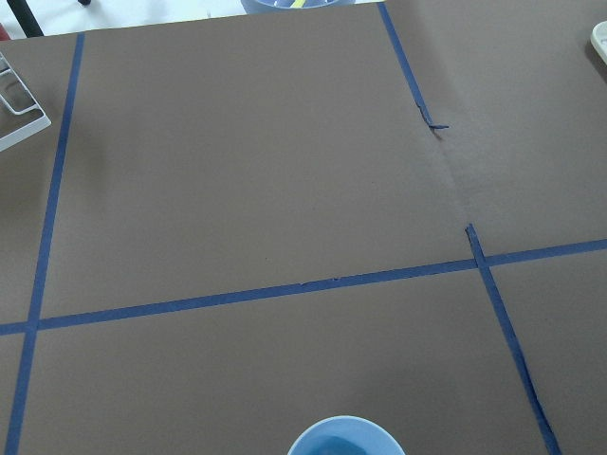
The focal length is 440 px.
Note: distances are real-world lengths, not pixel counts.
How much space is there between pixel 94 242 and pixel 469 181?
374 mm

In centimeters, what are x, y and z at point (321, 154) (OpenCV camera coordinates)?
(1.8, -8.1, 46.9)

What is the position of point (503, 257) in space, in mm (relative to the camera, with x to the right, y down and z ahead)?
(184, 25, 407)

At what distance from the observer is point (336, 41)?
0.559 metres

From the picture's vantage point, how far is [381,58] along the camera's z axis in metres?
0.543

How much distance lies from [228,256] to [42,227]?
186mm

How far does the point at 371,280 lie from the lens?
39.7 centimetres

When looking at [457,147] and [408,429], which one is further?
[457,147]

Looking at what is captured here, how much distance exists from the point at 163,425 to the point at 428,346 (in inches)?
8.64

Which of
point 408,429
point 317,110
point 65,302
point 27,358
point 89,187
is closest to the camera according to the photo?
point 408,429

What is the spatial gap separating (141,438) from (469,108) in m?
0.460

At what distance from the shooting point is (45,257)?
1.348 ft

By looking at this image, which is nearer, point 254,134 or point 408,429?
point 408,429

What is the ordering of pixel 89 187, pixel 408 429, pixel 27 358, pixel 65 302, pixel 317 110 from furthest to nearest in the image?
pixel 317 110, pixel 89 187, pixel 65 302, pixel 27 358, pixel 408 429

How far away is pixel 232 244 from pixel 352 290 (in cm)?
12.0

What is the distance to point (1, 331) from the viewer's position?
377 mm

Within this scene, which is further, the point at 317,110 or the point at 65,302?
the point at 317,110

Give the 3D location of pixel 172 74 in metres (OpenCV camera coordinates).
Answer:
(-0.159, -0.188, 0.532)

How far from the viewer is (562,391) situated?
34.8 centimetres

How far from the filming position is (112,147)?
47.6cm

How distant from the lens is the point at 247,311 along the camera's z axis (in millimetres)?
384

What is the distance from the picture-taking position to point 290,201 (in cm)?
44.0

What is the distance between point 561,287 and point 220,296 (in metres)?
0.302
